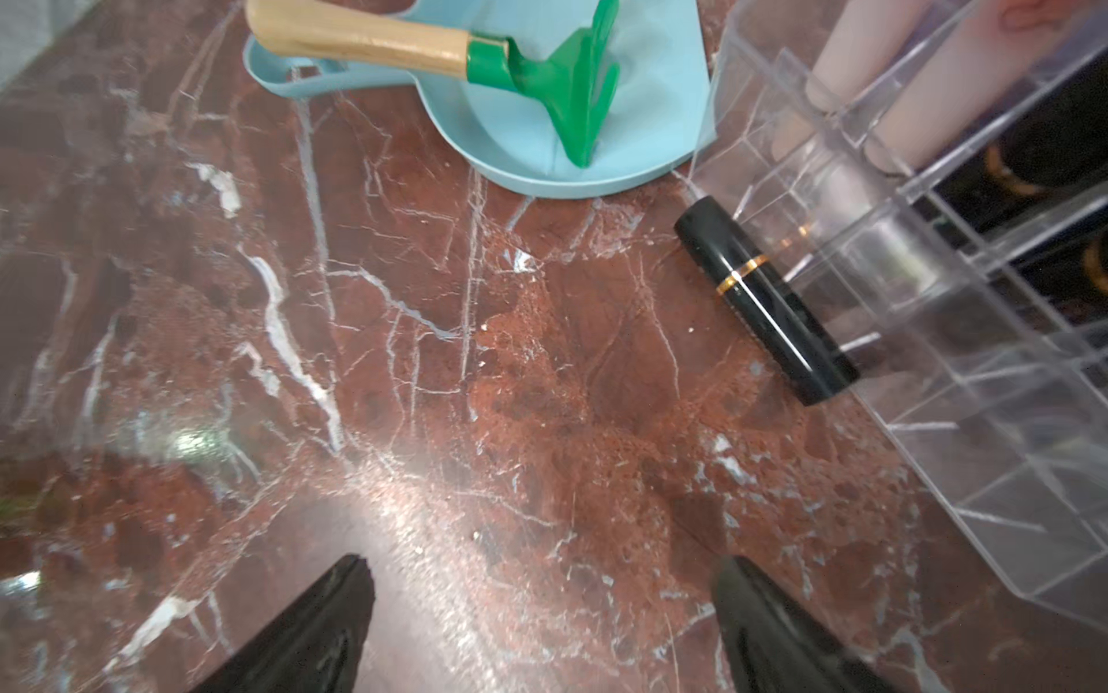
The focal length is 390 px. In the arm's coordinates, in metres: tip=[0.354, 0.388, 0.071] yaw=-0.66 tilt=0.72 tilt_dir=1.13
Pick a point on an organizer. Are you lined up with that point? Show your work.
Organizer: pixel (989, 480)
Going straight down, the gripper lands at: (572, 526)
Gap right in the image: about 0.139 m
Gap up in the image: about 0.018 m
Image right, in the arm's axes = (cos(yaw), sin(yaw)) = (cos(-0.66), sin(-0.66)) = (0.790, -0.613)
Image up, in the arm's axes = (-sin(yaw), cos(yaw)) = (0.613, 0.790)
Move = gap right * image right + gap up * image up = 0.139 * (0.790, -0.613) + 0.018 * (0.613, 0.790) = (0.121, -0.071) m
Goal = tip + move = (0.354, 0.388) + (0.121, -0.071) = (0.475, 0.317) m
Length of the move = sqrt(0.121^2 + (-0.071)^2) = 0.140 m
Lined up (within 0.02 m)? 0.140 >= 0.02, so no
